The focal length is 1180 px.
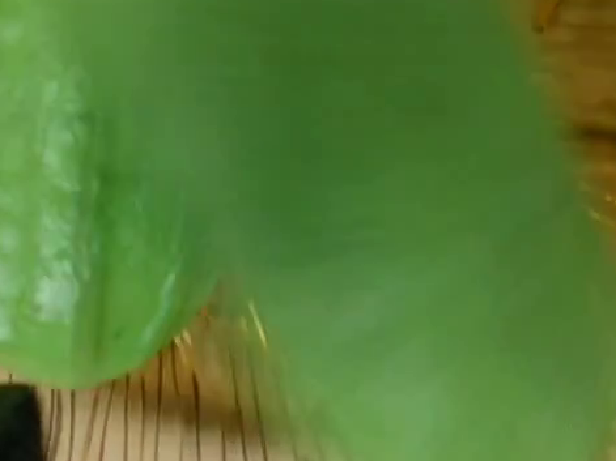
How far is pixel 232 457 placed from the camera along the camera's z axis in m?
0.21

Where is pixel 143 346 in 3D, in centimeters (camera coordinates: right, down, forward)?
(-2.4, 1.7, 17.6)

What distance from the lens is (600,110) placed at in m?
0.18

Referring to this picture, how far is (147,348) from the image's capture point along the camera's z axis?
6.99 inches

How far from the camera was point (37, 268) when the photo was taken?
16.6 centimetres

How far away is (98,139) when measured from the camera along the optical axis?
15.7cm

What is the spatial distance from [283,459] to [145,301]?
56 mm

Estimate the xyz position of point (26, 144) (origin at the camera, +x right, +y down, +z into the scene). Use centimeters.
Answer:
(-3.7, -1.1, 15.8)

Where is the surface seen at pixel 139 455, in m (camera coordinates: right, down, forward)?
(-0.031, 0.041, 0.218)

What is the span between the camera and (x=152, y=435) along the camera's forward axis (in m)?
0.22

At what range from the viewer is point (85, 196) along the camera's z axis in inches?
6.24

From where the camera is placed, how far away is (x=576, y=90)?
0.18 metres

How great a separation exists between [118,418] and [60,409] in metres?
0.01

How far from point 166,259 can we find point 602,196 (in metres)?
0.07

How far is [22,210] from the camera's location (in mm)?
162
